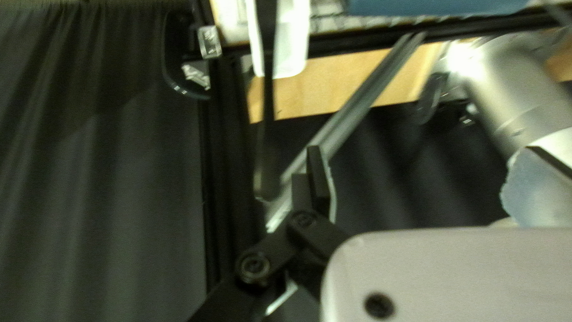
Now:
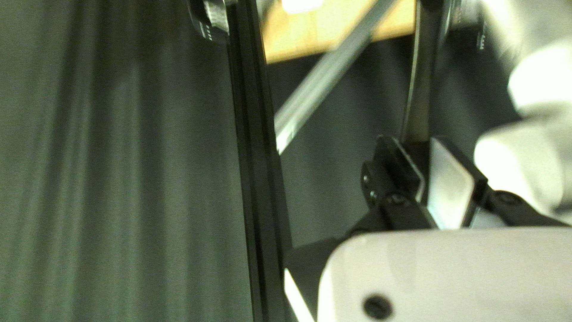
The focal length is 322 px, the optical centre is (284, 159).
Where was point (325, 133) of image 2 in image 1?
hidden
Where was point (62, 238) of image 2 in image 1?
out of view
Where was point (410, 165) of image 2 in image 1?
on the gripper
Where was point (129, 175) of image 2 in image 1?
[65, 295]
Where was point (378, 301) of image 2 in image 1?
on the gripper
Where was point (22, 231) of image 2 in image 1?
out of view
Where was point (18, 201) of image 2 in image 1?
out of view
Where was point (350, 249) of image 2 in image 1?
on the gripper
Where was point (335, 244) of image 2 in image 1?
on the gripper
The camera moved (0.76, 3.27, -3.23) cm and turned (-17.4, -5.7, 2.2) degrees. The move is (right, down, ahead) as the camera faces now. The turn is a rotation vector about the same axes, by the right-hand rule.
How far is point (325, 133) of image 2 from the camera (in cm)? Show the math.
Match in image 1: hidden, so can't triangulate
Estimated depth ≈ 64.8 cm
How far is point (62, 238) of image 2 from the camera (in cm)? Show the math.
Match in image 1: out of view, so can't triangulate
Estimated depth ≈ 65.3 cm
